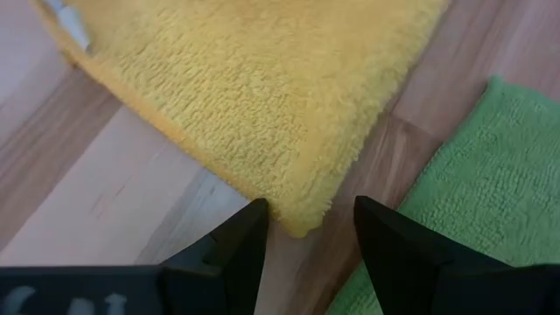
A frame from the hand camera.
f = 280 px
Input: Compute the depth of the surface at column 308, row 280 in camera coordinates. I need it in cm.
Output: 10.5 centimeters.
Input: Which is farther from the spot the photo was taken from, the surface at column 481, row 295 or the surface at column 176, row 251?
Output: The surface at column 176, row 251.
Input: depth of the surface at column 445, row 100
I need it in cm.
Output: 12.4 centimeters.
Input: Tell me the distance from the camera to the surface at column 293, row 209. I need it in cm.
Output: 10.5 centimeters.
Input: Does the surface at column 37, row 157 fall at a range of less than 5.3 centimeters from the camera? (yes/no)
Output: No.
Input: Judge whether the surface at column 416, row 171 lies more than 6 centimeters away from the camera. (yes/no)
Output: Yes.
